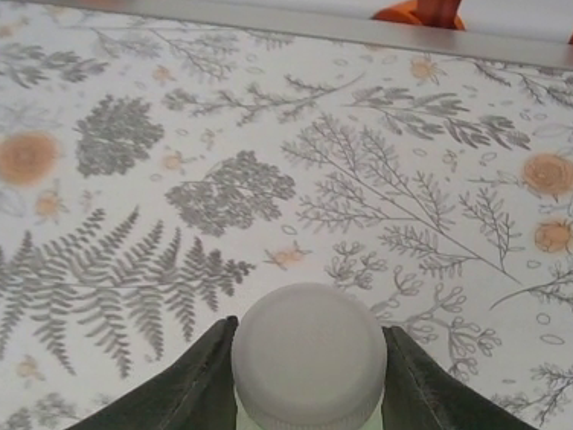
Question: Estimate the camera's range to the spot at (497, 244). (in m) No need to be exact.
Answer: 0.32

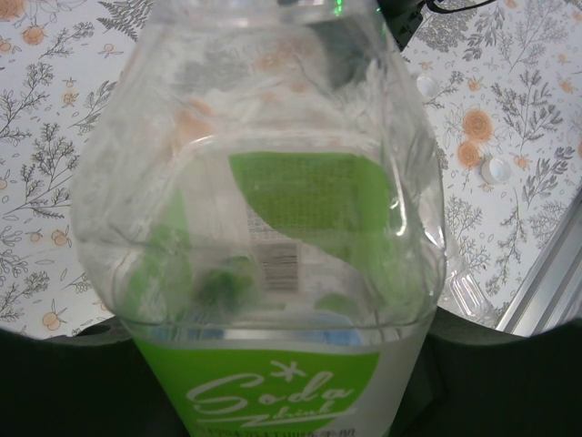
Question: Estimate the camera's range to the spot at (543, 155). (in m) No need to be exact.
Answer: 0.43

